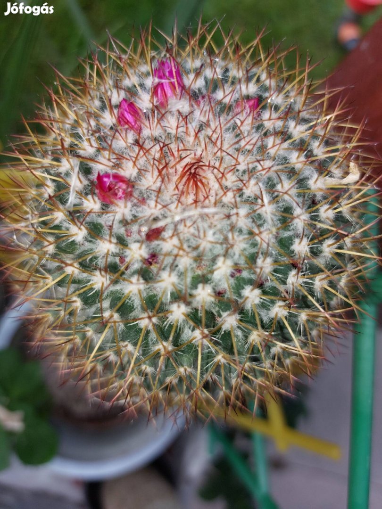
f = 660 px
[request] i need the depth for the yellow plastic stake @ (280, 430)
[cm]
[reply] 45.8 cm, roughly.
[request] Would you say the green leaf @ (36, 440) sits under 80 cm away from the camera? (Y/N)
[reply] Y.
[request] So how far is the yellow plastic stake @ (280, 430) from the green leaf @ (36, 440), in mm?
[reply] The distance is about 168 mm.
